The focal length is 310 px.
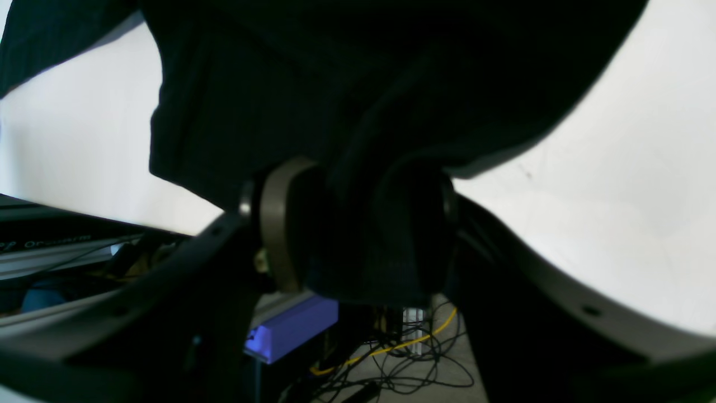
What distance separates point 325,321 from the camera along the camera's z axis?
1.205 feet

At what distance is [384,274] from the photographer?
0.117m
